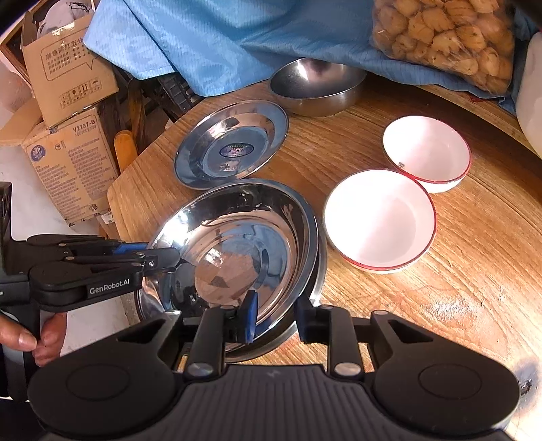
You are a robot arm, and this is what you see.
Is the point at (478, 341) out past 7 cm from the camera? Yes
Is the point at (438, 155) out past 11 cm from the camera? Yes
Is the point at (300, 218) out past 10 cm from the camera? Yes
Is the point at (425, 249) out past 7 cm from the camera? Yes
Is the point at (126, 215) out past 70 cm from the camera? No
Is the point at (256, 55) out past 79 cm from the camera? No
